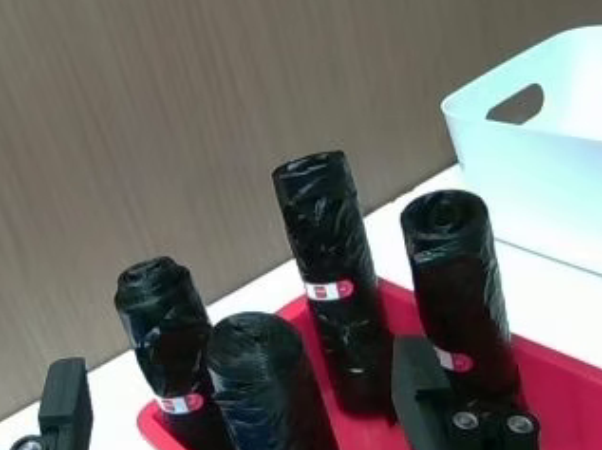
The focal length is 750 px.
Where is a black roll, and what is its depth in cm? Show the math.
Position in the image: (268, 393)
Edges: (237, 442), (325, 411)
Apparent size = √((325 − 237)² + (442 − 411)²) = 93 px
True size ≈ 3.9 cm
Distance = focal length × true size / apparent size = 750 × 3.9 / 93 = 31.5 cm
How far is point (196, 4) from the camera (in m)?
0.591
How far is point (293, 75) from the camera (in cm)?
64.4
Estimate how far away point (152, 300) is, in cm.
37.6
